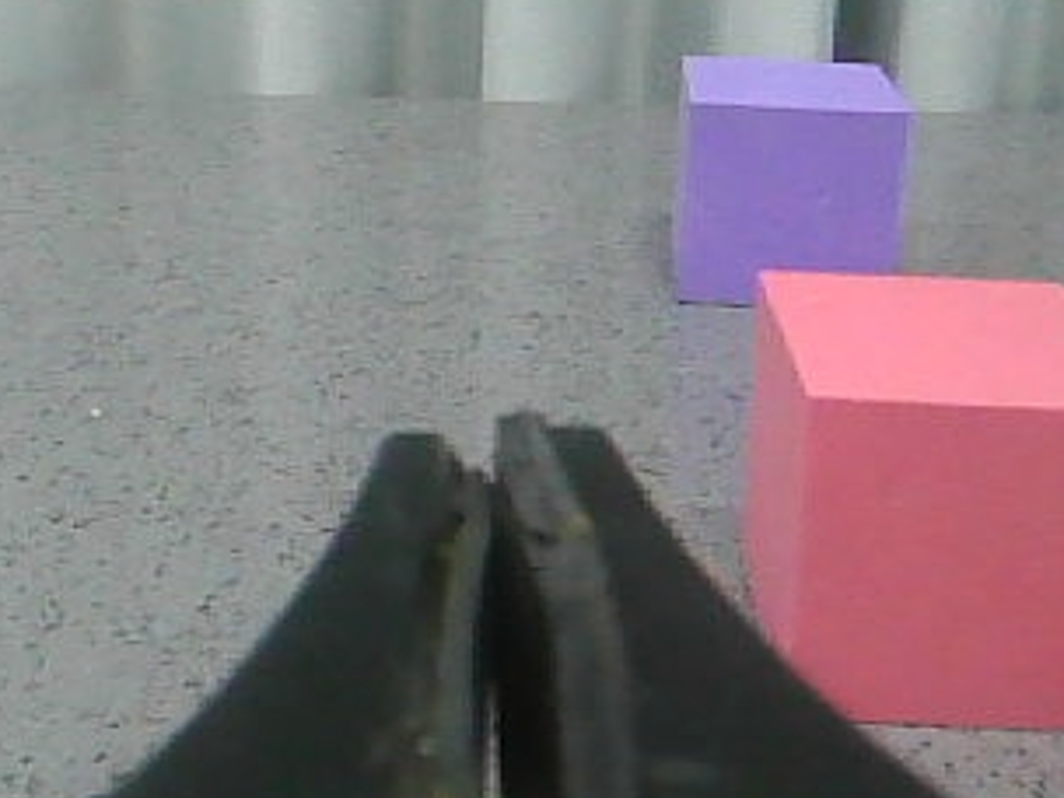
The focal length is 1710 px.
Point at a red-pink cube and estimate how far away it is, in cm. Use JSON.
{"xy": [960, 449], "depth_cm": 28.3}
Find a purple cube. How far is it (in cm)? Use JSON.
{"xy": [799, 145], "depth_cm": 47.6}
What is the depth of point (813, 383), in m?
0.287
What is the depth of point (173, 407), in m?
0.413
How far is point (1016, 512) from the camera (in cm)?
28.6
